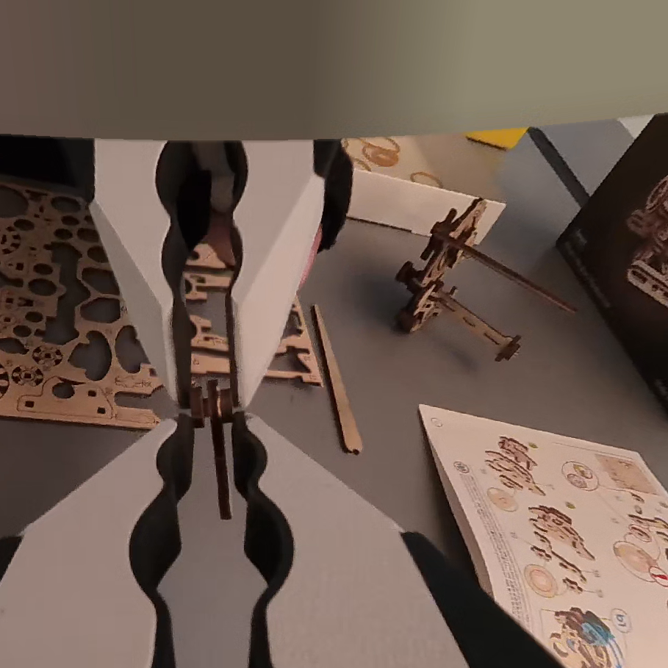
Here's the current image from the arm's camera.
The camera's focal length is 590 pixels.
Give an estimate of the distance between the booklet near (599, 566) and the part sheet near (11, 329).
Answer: 11.0 inches
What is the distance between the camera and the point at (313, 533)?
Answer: 3.6 inches from the camera.
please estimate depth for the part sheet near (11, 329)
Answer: It's 9.8 inches away.
